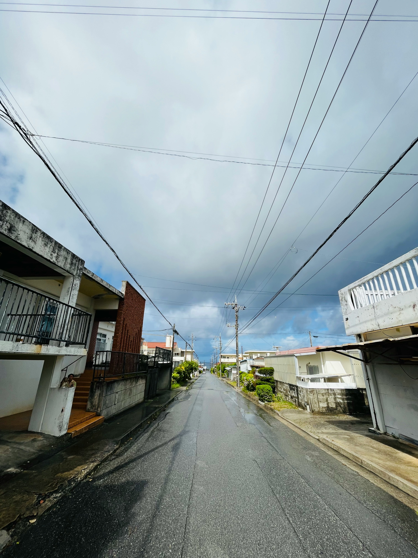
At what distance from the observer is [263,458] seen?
18.8ft

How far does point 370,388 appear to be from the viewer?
8.20m

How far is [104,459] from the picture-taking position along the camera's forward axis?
538 centimetres

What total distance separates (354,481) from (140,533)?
422 centimetres

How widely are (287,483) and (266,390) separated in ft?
40.6

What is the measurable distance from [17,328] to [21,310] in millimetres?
1330

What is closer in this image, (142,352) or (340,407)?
(340,407)

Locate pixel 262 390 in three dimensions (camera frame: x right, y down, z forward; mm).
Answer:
(3735, 7715, 16203)

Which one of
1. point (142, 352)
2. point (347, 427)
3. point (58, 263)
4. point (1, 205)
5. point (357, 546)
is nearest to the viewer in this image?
point (357, 546)

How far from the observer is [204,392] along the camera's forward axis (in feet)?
71.9

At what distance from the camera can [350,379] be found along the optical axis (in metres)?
15.8

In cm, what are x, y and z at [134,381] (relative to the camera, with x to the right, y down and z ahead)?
(-371, 509, 1166)

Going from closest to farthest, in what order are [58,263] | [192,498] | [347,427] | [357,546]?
[357,546]
[192,498]
[58,263]
[347,427]

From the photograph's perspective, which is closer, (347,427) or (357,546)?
(357,546)

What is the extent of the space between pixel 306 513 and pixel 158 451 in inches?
149

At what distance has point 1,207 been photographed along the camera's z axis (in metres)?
5.01

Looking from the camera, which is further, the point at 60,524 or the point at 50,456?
the point at 50,456

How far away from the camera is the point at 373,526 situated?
3295 millimetres

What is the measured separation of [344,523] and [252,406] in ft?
38.5

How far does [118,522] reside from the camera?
321 cm

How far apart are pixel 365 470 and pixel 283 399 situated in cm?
1095

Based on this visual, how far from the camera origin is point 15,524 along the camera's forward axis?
3.14 meters

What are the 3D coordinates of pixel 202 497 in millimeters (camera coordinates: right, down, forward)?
(-113, 3632, 3887)
